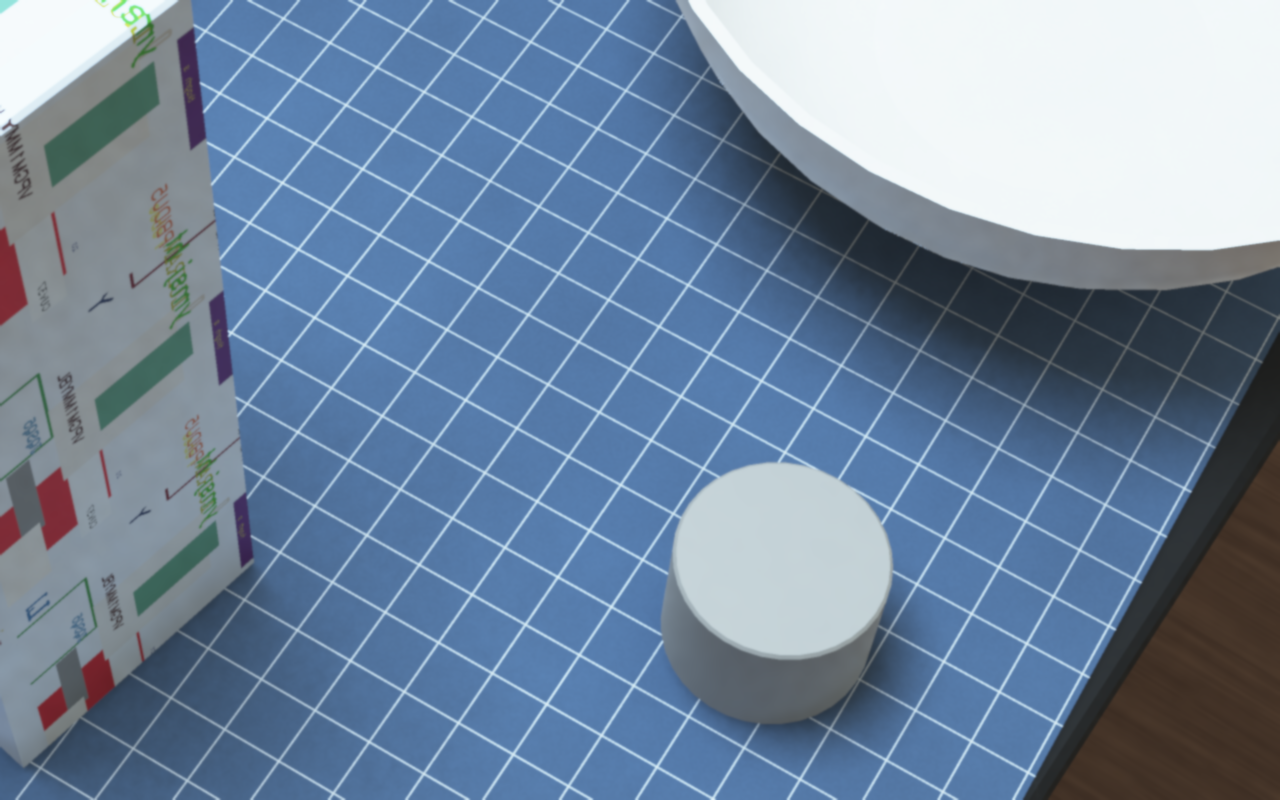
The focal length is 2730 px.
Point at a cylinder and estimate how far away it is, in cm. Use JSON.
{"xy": [775, 592], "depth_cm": 50.7}
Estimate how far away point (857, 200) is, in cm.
53.1
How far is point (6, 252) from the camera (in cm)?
39.0
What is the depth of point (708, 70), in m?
0.606
